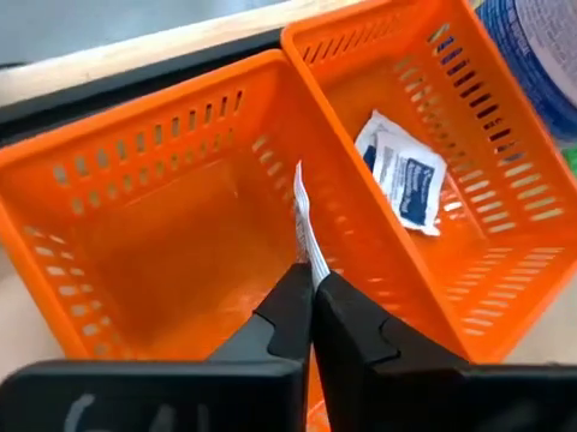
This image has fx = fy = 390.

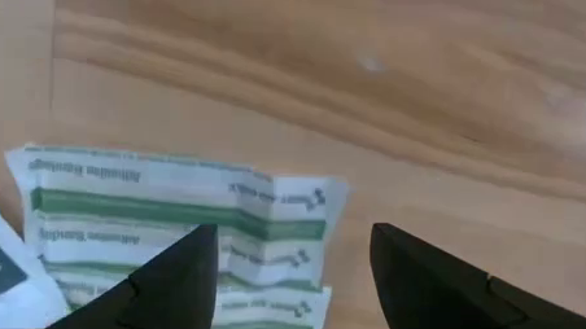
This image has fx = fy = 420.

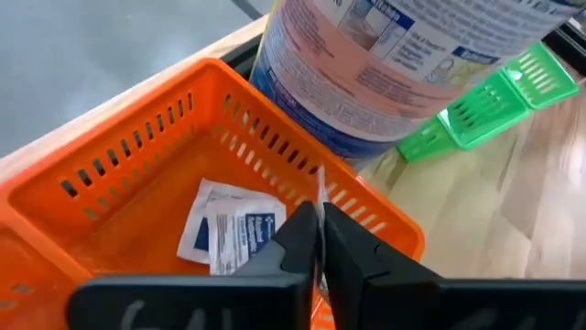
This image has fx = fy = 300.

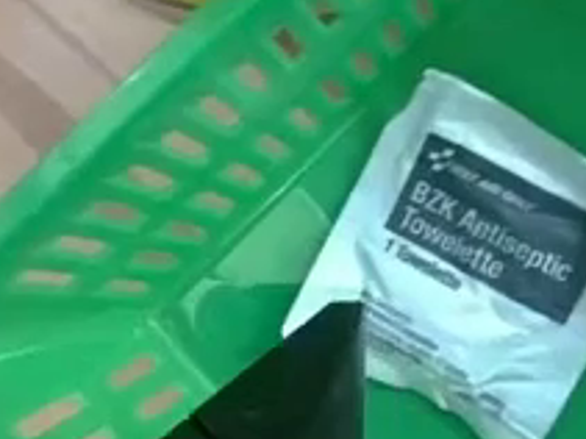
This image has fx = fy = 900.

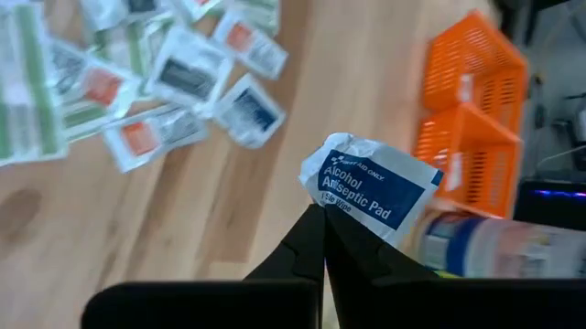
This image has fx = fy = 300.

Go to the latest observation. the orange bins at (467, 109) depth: 331 millimeters
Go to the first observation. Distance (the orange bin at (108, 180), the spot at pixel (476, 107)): 188 millimeters
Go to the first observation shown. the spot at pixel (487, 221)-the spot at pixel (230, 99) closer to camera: the spot at pixel (230, 99)
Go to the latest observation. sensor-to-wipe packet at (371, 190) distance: 107 millimeters
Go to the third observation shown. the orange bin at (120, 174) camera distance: 141 millimeters
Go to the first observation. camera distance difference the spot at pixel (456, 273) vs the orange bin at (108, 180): 73 millimeters
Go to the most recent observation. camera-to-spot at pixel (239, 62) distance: 242 millimeters
